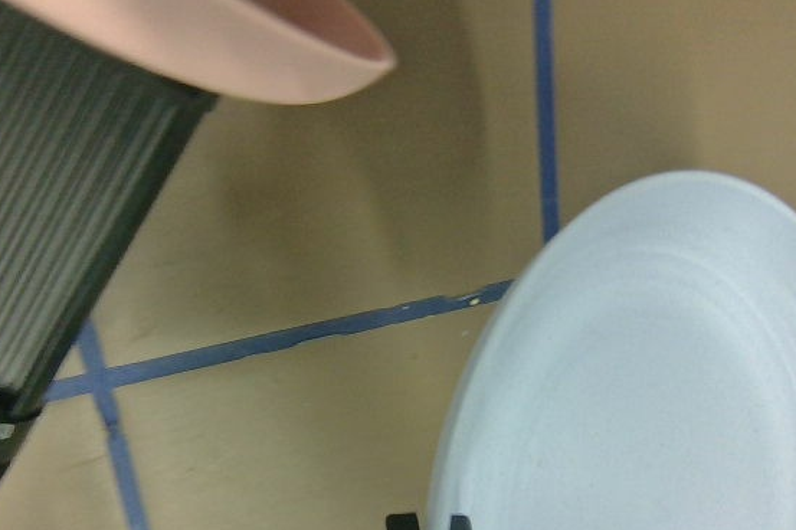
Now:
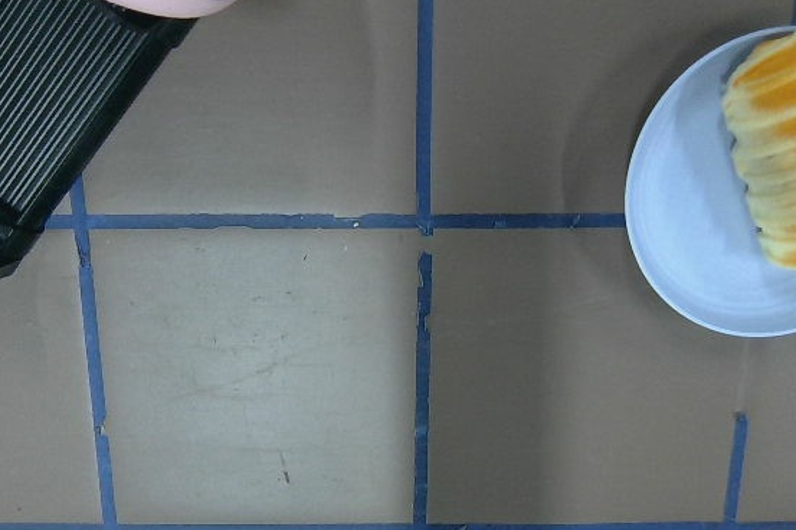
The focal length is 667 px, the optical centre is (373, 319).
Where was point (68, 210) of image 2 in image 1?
[78, 370]
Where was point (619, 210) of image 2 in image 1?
hidden
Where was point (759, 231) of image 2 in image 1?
out of view
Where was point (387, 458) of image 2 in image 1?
out of view
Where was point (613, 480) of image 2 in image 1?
hidden
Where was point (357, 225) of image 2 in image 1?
[477, 301]
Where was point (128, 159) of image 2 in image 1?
[155, 279]
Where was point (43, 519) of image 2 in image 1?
out of view
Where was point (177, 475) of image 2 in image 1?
out of view
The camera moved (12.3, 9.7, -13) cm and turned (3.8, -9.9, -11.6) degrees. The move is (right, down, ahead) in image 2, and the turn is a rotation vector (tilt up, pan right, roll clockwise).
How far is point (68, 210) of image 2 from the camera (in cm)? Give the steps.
Match in image 1: (78, 370)
Lens distortion: small
With the camera's turn undone = (78, 370) rotated by (-3.8, 9.9, 11.6) degrees = (197, 364)
Parallax in y = 364 - 210 = 154 px
Pixels from centre = 364 - 319 = 45 px
Depth = (focal length * move down - pixels from centre * move ahead) / parallax = (667 * 9.7 - 45 * (-13)) / 154 = (6469.9 - (-585)) / 154 = 7054.9 / 154 = 45.8 cm
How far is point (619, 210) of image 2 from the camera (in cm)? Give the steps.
Match in image 1: hidden, so can't triangulate
Estimated depth ~ 46.5 cm
